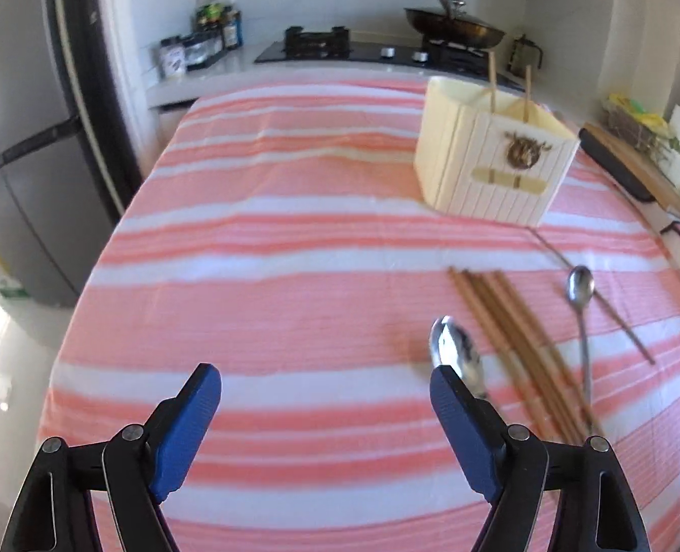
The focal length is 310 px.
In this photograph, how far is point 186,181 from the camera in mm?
342

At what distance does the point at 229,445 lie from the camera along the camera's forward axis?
163 millimetres

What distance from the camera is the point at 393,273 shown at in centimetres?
25.9

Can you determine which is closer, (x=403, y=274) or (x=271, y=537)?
(x=271, y=537)

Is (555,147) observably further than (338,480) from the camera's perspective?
Yes

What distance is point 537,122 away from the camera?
0.295m

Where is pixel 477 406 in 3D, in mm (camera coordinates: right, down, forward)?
(43, 40, 84)

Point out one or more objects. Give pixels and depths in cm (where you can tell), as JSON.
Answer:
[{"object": "fridge", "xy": [12, 143]}, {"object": "cream ribbed holder", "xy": [493, 153], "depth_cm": 25.4}]

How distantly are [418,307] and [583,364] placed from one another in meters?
0.166

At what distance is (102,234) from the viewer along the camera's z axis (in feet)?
2.411

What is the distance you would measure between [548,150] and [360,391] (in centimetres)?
28.1

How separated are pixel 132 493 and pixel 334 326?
184 millimetres

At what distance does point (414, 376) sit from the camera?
0.662 feet

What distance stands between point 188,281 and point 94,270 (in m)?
0.124

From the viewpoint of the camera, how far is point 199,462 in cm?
15.3

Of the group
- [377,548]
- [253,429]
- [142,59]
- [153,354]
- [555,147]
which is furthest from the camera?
[142,59]

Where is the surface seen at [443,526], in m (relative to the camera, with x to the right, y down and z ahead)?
(0.064, 0.147, 0.134)

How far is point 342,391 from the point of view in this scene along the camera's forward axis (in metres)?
0.193
